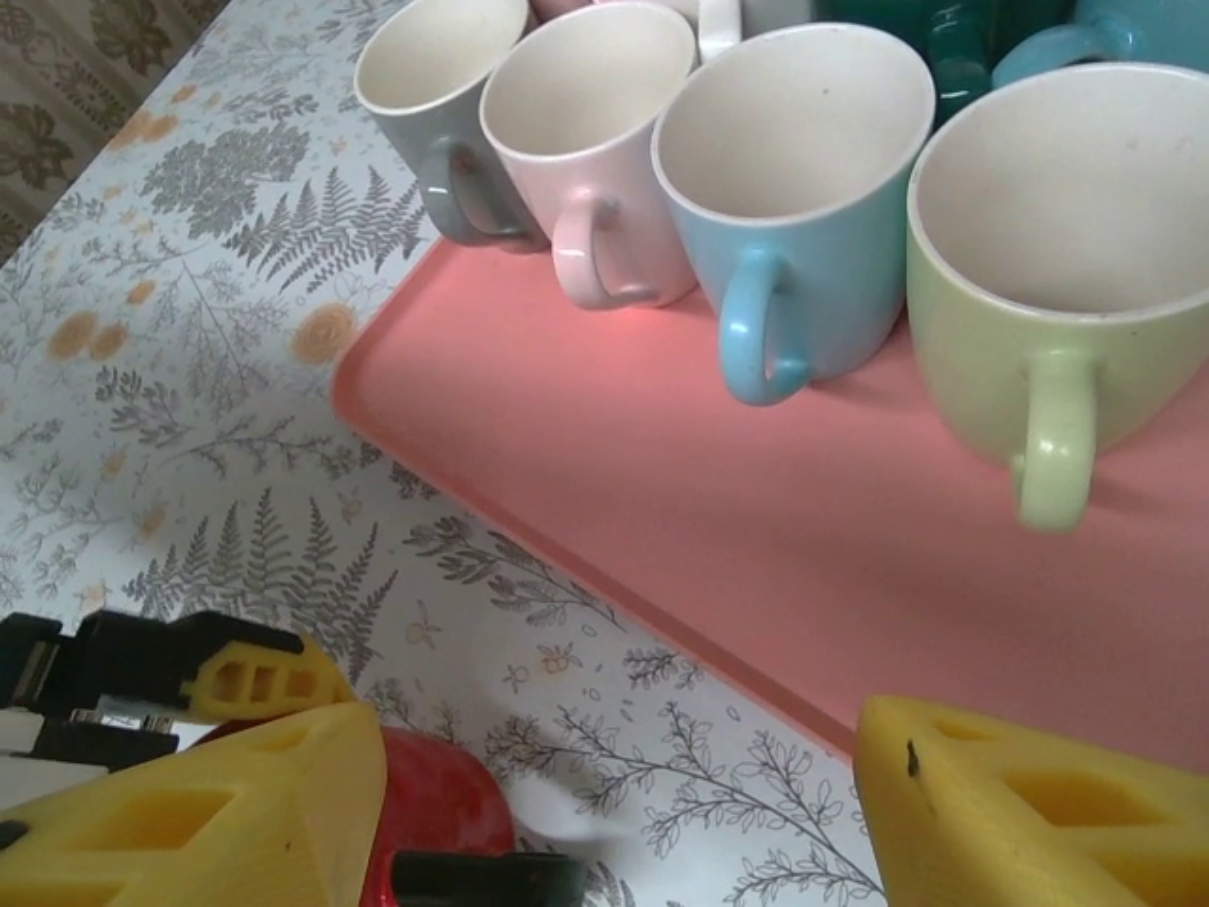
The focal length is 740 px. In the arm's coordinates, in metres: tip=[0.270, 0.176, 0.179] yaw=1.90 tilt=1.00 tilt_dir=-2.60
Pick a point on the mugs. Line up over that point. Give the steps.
Mugs: pixel (794, 171)
Going straight down, the gripper lands at: (783, 819)
Error right in the picture ≈ 0.039 m
Error up in the picture ≈ 0.201 m
Picture right, in the arm's axes = (cos(yaw), sin(yaw)) = (cos(1.90), sin(1.90)) = (-0.323, 0.946)
Picture up, in the arm's axes = (-sin(yaw), cos(yaw)) = (-0.946, -0.323)
Move = error right * picture right + error up * picture up = 0.039 * (-0.323, 0.946) + 0.201 * (-0.946, -0.323) = (-0.203, -0.028) m
Target = tip + move = (0.270, 0.176) + (-0.203, -0.028) = (0.067, 0.148) m
Length of the move = sqrt((-0.203)^2 + (-0.028)^2) = 0.205 m
Already lined up (within 0.02 m)? 0.205 >= 0.02, so no
